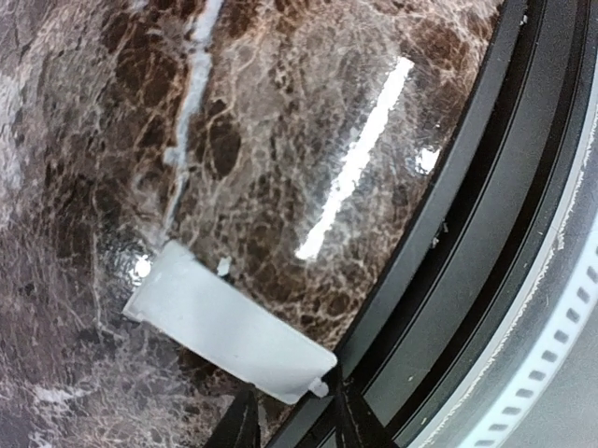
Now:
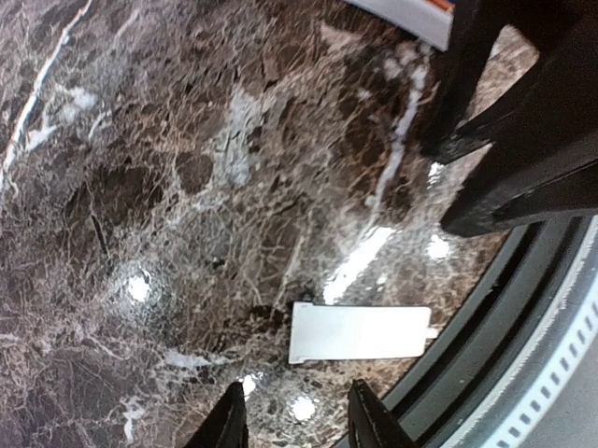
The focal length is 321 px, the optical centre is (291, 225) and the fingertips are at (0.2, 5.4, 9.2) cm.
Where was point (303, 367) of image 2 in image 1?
[164, 393]
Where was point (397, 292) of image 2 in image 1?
[255, 282]
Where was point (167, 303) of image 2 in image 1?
[11, 340]
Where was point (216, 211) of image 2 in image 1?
[7, 229]
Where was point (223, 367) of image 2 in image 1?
[85, 399]
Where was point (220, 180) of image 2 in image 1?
[1, 191]
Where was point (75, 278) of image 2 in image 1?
out of view
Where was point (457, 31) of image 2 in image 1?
out of view
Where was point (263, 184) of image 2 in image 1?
[37, 180]
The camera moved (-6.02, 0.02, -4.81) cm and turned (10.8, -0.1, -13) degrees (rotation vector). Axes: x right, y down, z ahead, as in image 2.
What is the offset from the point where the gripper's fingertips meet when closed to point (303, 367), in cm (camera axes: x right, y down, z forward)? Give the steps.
In image 1: (164, 393)
Lens distortion: too large to triangulate
Estimated depth ≈ 12.8 cm
Right of the camera ≈ 0.5 cm
Down from the camera ≈ 6.1 cm
Offset = (right, down, depth) - fingertips = (0.5, 6.1, 12.8) - (0.2, 5.4, 9.2) = (0.3, 0.7, 3.6) cm
Between the fingers? no
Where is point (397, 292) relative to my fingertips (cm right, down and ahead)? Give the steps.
In image 1: (255, 282)
Lens distortion: small
Corrected for the turn = (255, 282) rotated by (-10.8, 0.1, 13) degrees = (234, 337)
Parallax in x = 234 - 397 = -163 px
Pixels from centre = 234 - 291 = -57 px
Depth = (focal length * move right - pixels from centre * move ahead) / parallax = (321 * (-6.02) - (-57) * (-4.81)) / (-163) = (-1932.42 - 274.17) / (-163) = -2206.59 / (-163) = 13.5 cm
Right of the camera ≈ 4.7 cm
Down from the camera ≈ 3.0 cm
Offset = (right, down, depth) - fingertips = (4.7, 3.0, 13.5) - (0.2, 5.4, 9.2) = (4.5, -2.4, 4.3) cm
Between the fingers? no
